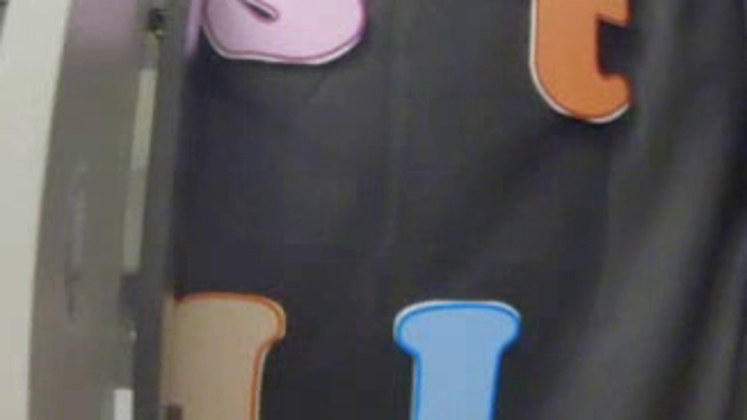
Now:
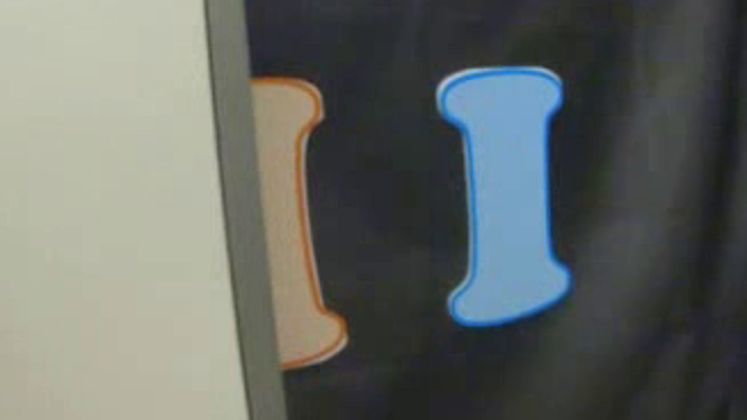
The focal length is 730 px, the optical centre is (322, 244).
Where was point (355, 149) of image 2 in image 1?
[310, 366]
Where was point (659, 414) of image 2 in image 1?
out of view
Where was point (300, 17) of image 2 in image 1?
[276, 237]
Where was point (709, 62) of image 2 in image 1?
[675, 296]
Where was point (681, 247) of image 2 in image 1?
out of view
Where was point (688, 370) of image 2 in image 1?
out of view
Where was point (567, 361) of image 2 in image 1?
out of view
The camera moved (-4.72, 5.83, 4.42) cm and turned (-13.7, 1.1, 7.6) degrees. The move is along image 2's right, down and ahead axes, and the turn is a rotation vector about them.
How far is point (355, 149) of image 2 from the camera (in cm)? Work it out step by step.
In image 1: (310, 366)
Lens distortion: too large to triangulate
Estimated depth ≈ 64.4 cm
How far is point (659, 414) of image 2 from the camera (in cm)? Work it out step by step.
In image 1: out of view, so can't triangulate
Estimated depth ≈ 77.9 cm
